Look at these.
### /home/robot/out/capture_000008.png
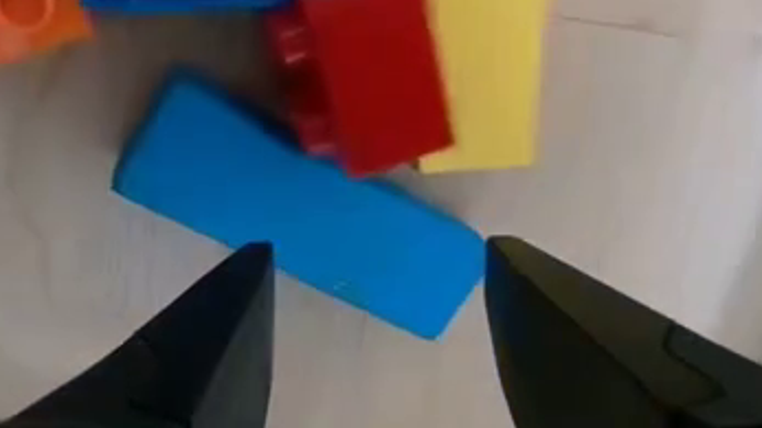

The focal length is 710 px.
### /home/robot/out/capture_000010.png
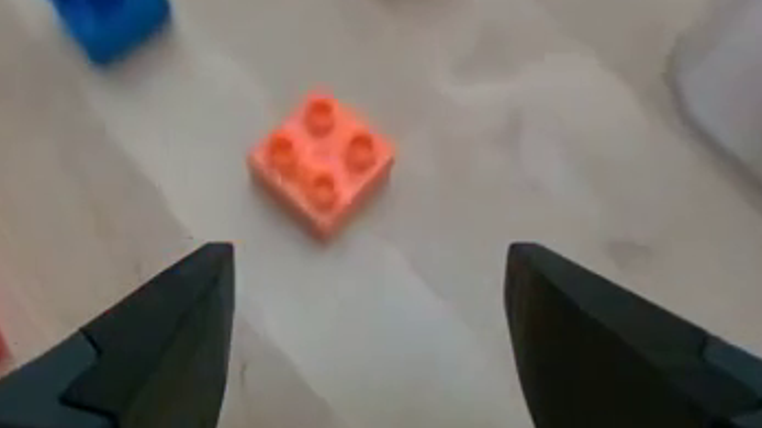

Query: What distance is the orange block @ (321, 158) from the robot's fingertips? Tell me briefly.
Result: Looks like 98 millimeters.
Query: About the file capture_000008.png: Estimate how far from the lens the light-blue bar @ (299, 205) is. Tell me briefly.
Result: Approximately 130 millimeters.
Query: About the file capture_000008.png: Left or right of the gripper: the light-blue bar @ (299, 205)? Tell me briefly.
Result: From what I can see, left.
